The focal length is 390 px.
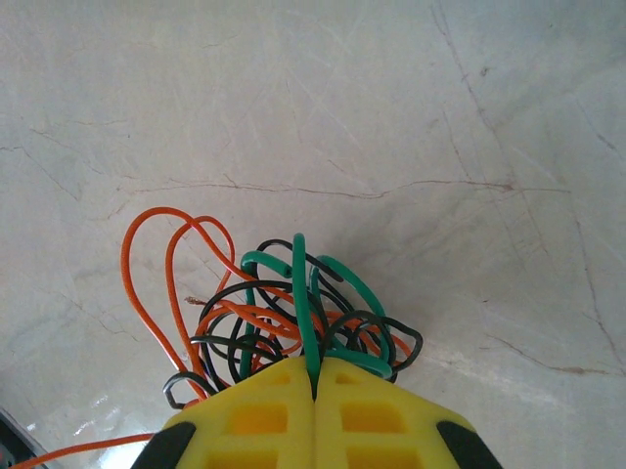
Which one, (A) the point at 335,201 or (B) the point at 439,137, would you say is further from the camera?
(A) the point at 335,201

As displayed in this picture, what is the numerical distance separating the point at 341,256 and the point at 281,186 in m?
0.03

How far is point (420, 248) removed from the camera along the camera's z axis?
4.70 inches

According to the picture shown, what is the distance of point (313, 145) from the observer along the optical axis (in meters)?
0.13

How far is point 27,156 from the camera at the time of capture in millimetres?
227

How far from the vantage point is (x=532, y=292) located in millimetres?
106

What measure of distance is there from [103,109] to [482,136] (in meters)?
0.17

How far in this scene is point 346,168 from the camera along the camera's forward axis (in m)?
0.13

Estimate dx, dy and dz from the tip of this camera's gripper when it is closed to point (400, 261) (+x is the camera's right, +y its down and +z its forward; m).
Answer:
(0.028, -0.027, 0.031)

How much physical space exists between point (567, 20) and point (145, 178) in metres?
0.17

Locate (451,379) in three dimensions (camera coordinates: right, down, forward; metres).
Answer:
(0.046, 0.046, 0.122)

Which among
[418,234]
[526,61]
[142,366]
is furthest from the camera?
[142,366]

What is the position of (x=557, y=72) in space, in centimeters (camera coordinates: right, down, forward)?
(6.1, -4.0, 9.4)

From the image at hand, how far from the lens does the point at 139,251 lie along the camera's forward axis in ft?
0.62

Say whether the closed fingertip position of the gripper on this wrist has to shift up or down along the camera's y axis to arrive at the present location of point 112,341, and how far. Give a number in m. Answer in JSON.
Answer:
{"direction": "down", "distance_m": 0.026}

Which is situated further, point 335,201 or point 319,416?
point 335,201

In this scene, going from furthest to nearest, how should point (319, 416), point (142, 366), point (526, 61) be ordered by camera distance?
point (142, 366) → point (526, 61) → point (319, 416)

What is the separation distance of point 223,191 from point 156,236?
1.93 inches

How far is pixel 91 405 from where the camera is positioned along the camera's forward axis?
0.25 meters

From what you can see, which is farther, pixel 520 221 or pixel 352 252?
pixel 352 252

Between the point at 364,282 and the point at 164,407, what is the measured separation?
149mm

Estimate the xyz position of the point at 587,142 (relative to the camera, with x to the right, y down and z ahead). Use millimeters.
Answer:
(68, -23, 93)

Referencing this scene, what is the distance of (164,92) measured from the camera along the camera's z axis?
6.35 inches

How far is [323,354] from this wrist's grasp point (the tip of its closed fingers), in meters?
0.007

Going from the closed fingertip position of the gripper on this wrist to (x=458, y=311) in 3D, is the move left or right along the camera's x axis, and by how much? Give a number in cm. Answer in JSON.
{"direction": "right", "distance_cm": 4.4}

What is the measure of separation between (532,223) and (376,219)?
4.4cm

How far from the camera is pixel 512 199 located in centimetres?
10.4
